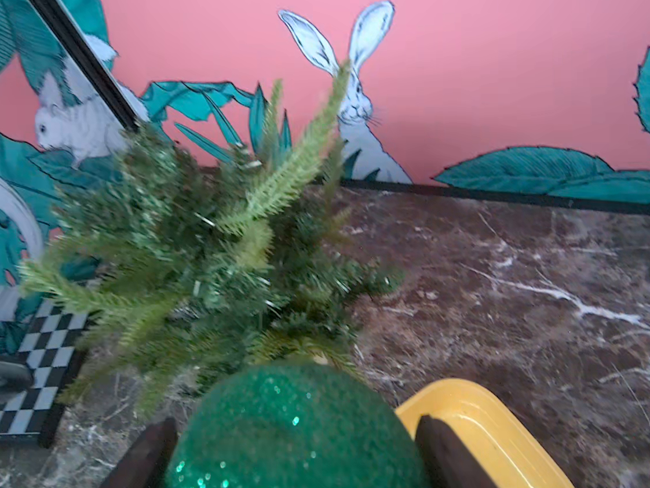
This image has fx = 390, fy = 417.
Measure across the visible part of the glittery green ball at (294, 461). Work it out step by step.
Physical span ≈ 4.7 cm
Opposite edges: (171, 461), (420, 461)
Span in the image = 420 - 171 = 249 px
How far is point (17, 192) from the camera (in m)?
0.725
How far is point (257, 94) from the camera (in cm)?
69.5
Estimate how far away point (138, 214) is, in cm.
25.3
